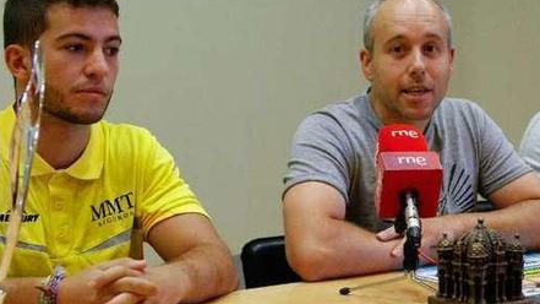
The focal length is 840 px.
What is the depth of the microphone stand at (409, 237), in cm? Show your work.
Opposite edges: (411, 194), (340, 294)
Physical size parallel to the image plane: about 20.6 cm
Size in the image = sqrt((411 - 340)^2 + (294 - 194)^2) = 123 px
Depth = focal length * physical size / size in the image = 840 * 20.6 / 123 = 140.7 cm
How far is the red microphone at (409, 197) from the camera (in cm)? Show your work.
Opposite edges: (409, 124), (409, 271)
Physical size parallel to the image plane: about 25.1 cm
Size in the image = 271 - 124 = 147 px
Depth = focal length * physical size / size in the image = 840 * 25.1 / 147 = 143.4 cm
